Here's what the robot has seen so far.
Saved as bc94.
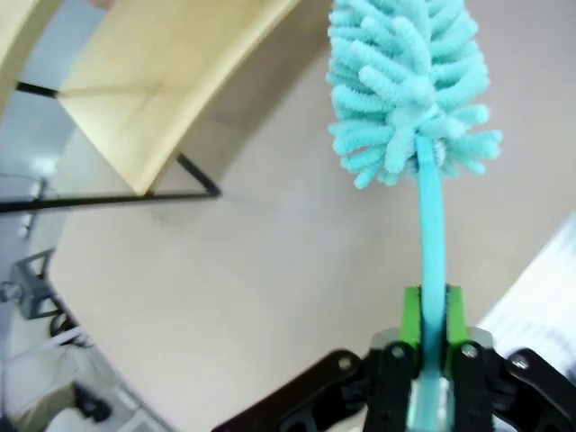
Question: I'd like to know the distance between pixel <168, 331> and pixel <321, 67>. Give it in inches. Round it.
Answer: distance from pixel <168, 331> to pixel <321, 67> is roughly 15 inches

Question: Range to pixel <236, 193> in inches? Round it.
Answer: The distance between the lens and pixel <236, 193> is 15 inches.

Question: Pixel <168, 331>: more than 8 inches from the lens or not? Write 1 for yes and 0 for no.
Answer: 1

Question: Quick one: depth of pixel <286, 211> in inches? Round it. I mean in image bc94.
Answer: The distance from the camera to pixel <286, 211> comes out to 15 inches.

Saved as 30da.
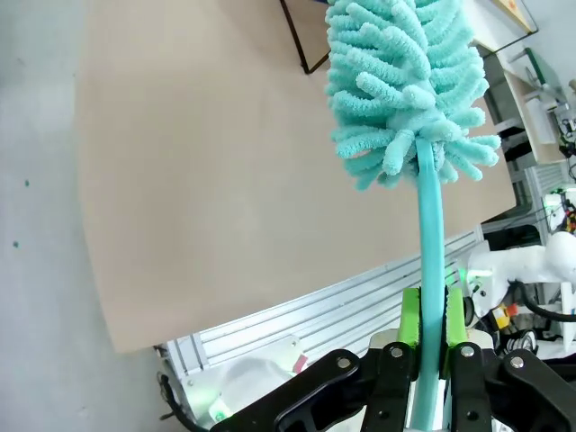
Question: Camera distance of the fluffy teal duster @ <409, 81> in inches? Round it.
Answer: In camera coordinates, the fluffy teal duster @ <409, 81> has a depth of 5 inches.

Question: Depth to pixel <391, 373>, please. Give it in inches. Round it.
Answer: Pixel <391, 373> lies at roughly 4 inches from the camera.

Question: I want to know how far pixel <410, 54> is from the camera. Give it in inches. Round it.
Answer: Pixel <410, 54> has a depth from the camera of 5 inches.

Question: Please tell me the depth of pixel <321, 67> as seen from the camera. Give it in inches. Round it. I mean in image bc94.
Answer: Pixel <321, 67> sits 15 inches from the camera.

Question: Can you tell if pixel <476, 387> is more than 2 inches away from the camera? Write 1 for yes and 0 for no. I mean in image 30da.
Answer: 1

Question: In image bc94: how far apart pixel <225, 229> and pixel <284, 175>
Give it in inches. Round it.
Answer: The straight-line distance between pixel <225, 229> and pixel <284, 175> is 4 inches.

